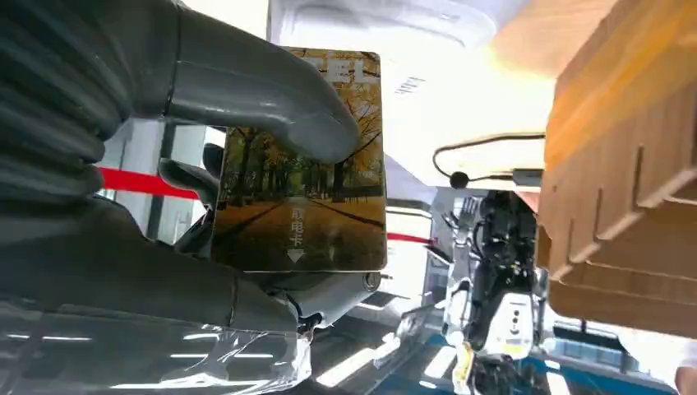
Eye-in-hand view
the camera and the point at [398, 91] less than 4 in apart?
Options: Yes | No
No
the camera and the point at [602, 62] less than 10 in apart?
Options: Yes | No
Yes
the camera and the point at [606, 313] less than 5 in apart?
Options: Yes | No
No
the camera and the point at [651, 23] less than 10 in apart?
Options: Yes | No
Yes
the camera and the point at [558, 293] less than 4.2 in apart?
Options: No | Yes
No
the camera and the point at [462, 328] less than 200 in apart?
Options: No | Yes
Yes
